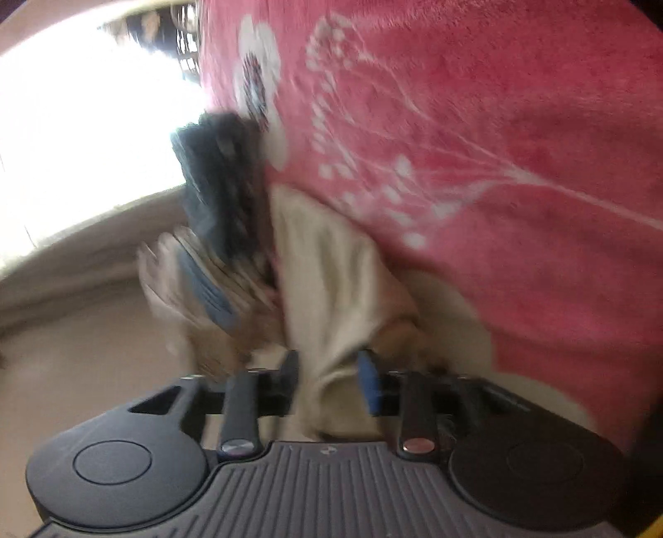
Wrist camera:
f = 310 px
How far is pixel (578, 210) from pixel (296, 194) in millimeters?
267 millimeters.
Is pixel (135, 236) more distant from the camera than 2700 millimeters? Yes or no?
No.
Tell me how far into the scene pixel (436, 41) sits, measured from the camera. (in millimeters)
117 millimeters.
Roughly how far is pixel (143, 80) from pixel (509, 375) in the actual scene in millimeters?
2368 millimeters.
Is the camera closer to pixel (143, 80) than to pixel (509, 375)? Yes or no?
No.
